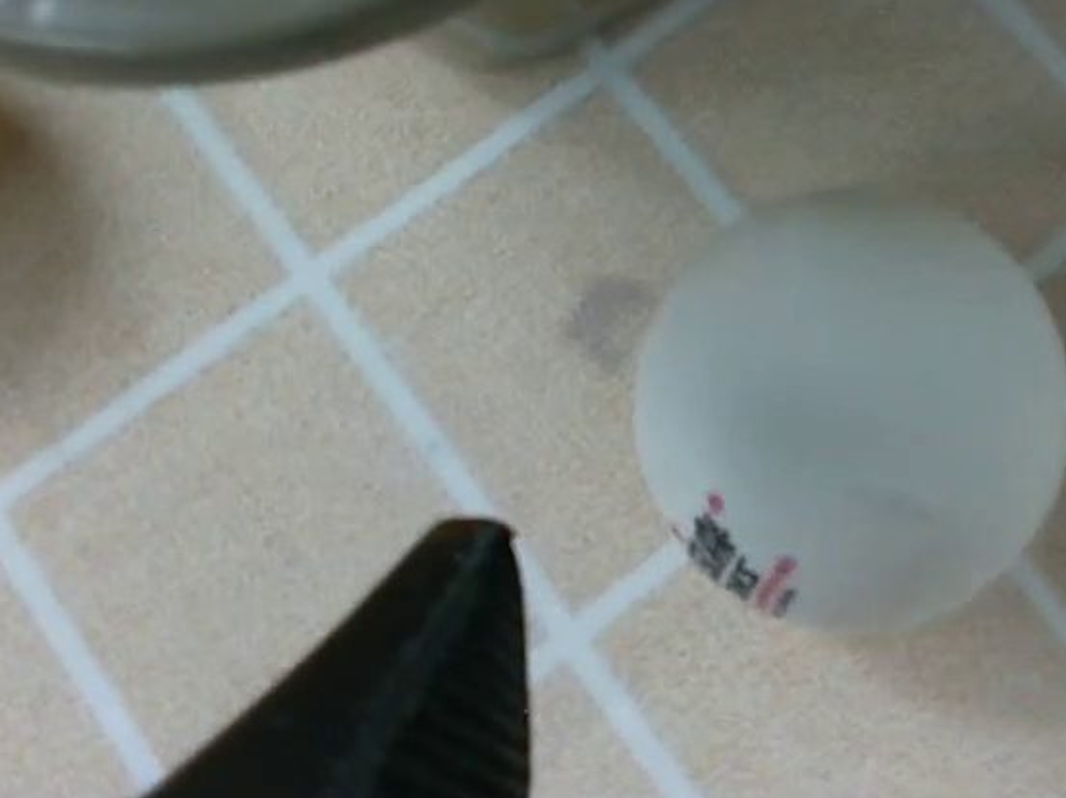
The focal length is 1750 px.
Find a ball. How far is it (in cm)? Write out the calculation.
Position in the image: (854, 378)
Endpoints: (852, 191), (852, 629)
Apparent size = 629 - 191 = 438 px
Actual size ≈ 3.7 cm
Depth = focal length · actual size / apparent size = 1750 · 3.7 / 438 = 14.8 cm
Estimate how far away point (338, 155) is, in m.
0.190
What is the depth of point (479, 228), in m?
0.187
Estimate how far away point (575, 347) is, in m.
0.183
